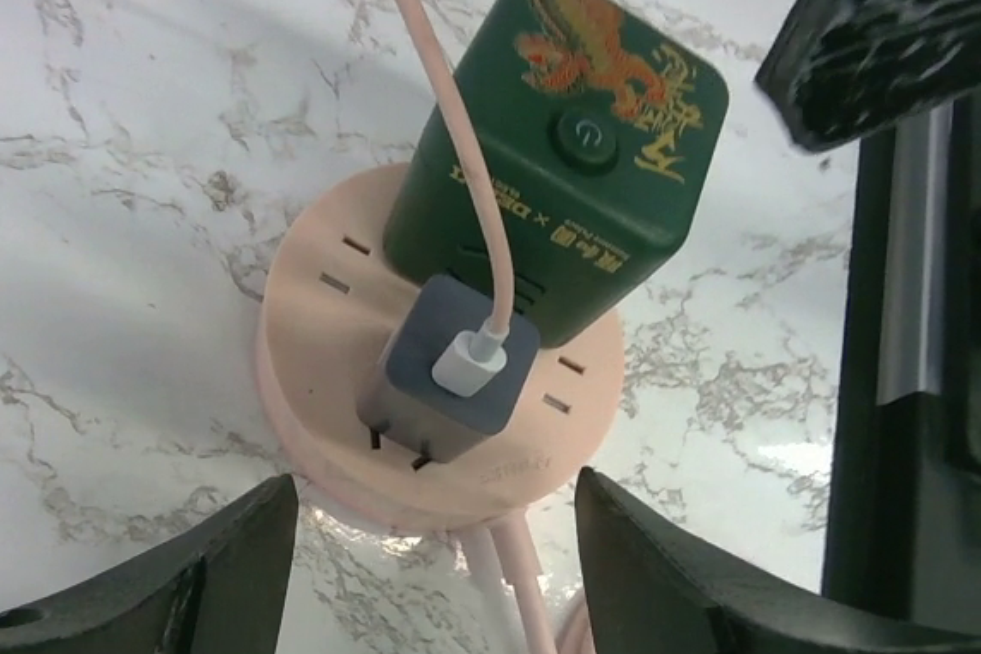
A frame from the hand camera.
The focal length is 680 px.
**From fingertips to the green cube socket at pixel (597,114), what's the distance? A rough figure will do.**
around 3 inches

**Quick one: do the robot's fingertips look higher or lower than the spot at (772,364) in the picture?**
lower

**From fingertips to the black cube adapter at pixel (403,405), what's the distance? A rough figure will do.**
around 1 inch

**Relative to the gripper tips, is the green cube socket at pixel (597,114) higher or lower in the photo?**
higher

